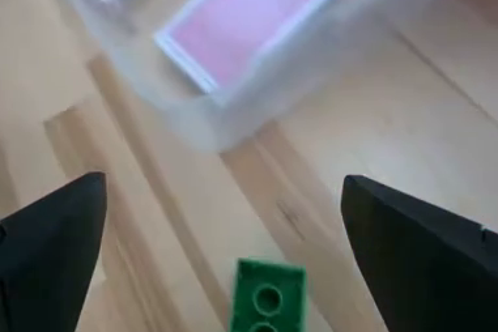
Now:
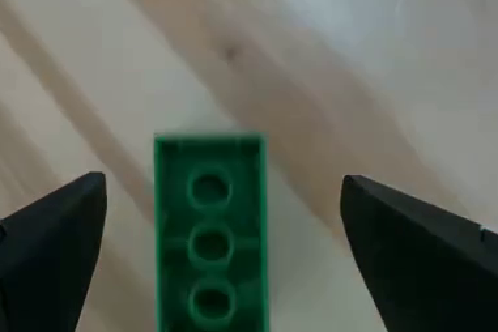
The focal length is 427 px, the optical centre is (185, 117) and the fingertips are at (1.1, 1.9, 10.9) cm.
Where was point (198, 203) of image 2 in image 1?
[258, 307]
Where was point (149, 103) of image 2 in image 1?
[234, 241]
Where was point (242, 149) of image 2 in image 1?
[291, 275]
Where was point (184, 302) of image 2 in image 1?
out of view
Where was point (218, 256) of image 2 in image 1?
out of view
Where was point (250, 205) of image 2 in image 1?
[293, 316]
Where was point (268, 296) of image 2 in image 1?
out of view
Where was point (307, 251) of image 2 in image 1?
out of view
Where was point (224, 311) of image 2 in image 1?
out of view
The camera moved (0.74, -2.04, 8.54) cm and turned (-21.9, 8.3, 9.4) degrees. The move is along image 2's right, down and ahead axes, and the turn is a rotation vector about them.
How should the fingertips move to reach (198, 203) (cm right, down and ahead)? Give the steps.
Same point in image 1: (258, 307)
Lens distortion: small
With the camera's turn undone = (258, 307) rotated by (21.9, -8.3, -9.4) degrees = (206, 124)
Shift in y = 124 - 203 = -79 px
Pixels from centre = 124 - 117 = 7 px
Depth = (focal length * move down - pixels from centre * move ahead) / shift = (427 * (-2.04) - 7 * 8.54) / (-79) = (-871.08 - 59.78) / (-79) = -930.86 / (-79) = 11.8 cm
Right of the camera = (x - centre x) * depth / focal length = (198 - 185) * 11.8 / 427 = 0.4 cm
Down from the camera = (y - centre y) * depth / focal length = (203 - 117) * 11.8 / 427 = 2.4 cm
From the fingertips = (right, down, depth) - fingertips = (0.4, 2.4, 11.8) - (1.1, 1.9, 10.9) = (-0.7, 0.5, 0.9) cm
Between the fingers? maybe
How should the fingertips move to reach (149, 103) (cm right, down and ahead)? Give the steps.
Same point in image 1: (234, 241)
Lens distortion: small
With the camera's turn undone = (234, 241) rotated by (21.9, -8.3, -9.4) degrees = (176, 70)
Shift in y = 70 - 103 = -33 px
Pixels from centre = 70 - 117 = -47 px
Depth = (focal length * move down - pixels from centre * move ahead) / shift = (427 * (-2.04) - (-47) * 8.54) / (-33) = (-871.08 - (-401.38)) / (-33) = -469.7 / (-33) = 14.2 cm
Right of the camera = (x - centre x) * depth / focal length = (149 - 185) * 14.2 / 427 = -1.2 cm
Down from the camera = (y - centre y) * depth / focal length = (103 - 117) * 14.2 / 427 = -0.5 cm
From the fingertips = (right, down, depth) - fingertips = (-1.2, -0.5, 14.2) - (1.1, 1.9, 10.9) = (-2.3, -2.4, 3.3) cm
Between the fingers? no
